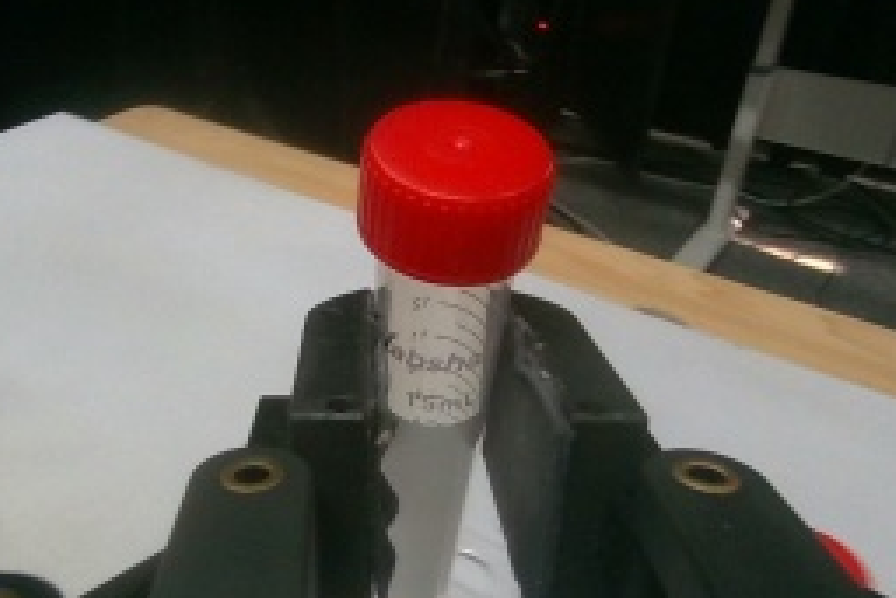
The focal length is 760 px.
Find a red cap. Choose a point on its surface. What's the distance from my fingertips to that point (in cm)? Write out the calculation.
Where the fingertips would meet: at (418, 375), depth ≈ 11.2 cm
Red cap: at (456, 159), depth ≈ 7.1 cm
Ahead = object depth − fingertip depth = 7.1 − 11.2 = -4.1 cm
Right of the fingertips ≈ 0.0 cm
Down from the fingertips ≈ -2.3 cm
Distance = √(ahead² + right² + down²) = √((-4.1)² + 0.0² + (-2.3)²) = 4.7 cm
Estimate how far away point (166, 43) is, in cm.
156.1
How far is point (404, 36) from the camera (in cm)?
154.7
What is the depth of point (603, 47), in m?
1.867
